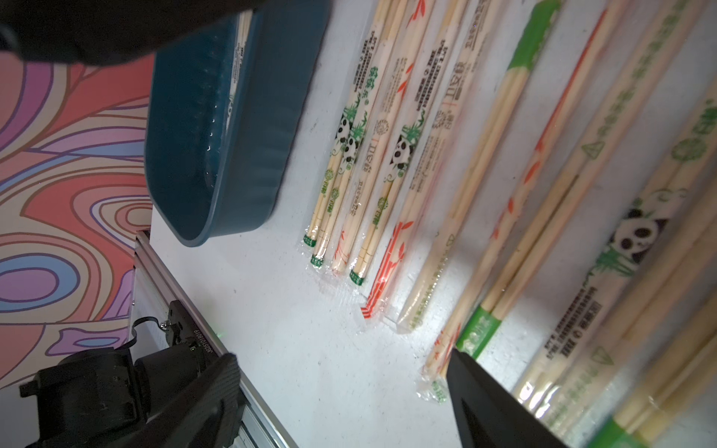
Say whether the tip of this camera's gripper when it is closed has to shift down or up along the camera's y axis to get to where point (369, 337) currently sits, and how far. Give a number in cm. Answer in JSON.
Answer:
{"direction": "down", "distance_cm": 2.5}

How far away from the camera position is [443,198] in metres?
0.15

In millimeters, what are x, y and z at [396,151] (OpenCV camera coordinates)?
(32, -44, 164)

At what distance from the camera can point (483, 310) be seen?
133 millimetres

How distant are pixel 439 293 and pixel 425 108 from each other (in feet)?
0.34

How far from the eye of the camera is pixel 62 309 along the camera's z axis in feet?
1.44

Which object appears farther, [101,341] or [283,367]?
[101,341]

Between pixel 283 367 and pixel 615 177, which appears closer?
pixel 615 177

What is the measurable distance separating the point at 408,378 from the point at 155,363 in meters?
0.29

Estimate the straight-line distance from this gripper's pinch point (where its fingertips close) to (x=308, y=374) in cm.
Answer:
14.5

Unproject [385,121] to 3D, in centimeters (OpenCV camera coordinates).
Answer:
(2.5, -6.4, 16.8)

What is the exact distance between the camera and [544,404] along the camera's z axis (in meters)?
0.12

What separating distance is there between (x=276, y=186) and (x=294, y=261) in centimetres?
6.5

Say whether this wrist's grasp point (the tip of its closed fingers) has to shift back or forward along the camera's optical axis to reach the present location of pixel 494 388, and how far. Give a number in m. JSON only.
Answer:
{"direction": "back", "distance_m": 0.017}

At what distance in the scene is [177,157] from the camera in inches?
11.57

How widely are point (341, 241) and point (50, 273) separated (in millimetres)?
536

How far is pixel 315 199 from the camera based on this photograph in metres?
0.21

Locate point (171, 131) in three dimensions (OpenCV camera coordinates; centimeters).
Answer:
(-19.7, -9.7, 28.0)

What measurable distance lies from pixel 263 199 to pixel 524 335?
0.20 metres

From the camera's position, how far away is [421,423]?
0.16 metres

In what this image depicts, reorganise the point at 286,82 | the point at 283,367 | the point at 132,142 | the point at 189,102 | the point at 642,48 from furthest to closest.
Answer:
the point at 132,142, the point at 189,102, the point at 283,367, the point at 286,82, the point at 642,48

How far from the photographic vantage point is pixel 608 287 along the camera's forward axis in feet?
0.35

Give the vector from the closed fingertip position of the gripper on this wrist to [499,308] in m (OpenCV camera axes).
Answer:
(0.077, -0.010, 0.034)

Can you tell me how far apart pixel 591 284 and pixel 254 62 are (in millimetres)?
211

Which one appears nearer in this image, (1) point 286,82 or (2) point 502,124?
(2) point 502,124

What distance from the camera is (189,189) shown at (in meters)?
0.28

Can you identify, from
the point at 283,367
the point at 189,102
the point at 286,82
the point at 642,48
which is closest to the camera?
the point at 642,48
